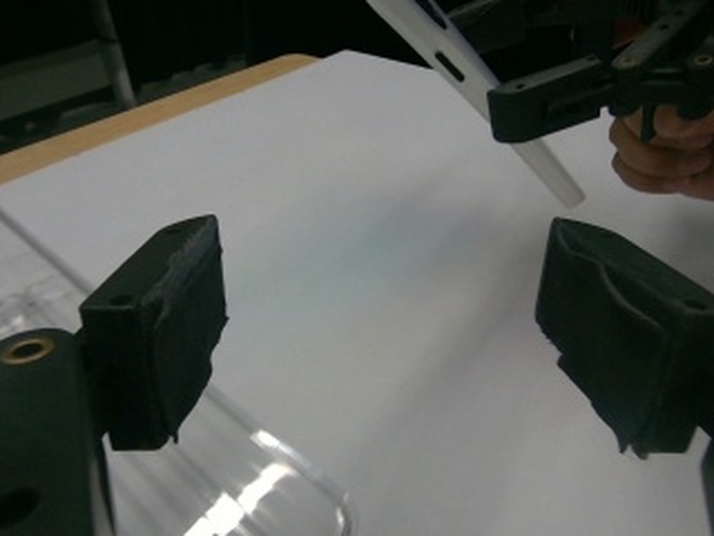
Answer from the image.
In this picture, how far from the camera is the spot at (326, 387)? No need to be exact. Say it as you would aloud.
=> nine inches
How far is the spot at (659, 123) from where the picture was taken? No need to be exact. Say it as you would aloud.
=> eight inches
Is it the case that the spot at (130, 97) is closer to the camera than the spot at (512, 175)?
=> no
Is the spot at (119, 222) further back in the scene than the spot at (500, 311)?
=> yes
I'm wondering how far the spot at (632, 485) is from the spot at (130, 97). No need to be exact. Say it as you would aloud.
=> seventy-two inches
What depth does the camera see the spot at (632, 485) at? No need to be exact. Say it as you would aloud.
=> eight inches
How far is the spot at (659, 123) away from the spot at (119, 222)? No need to be exact. Say it as you would aloud.
=> thirteen inches
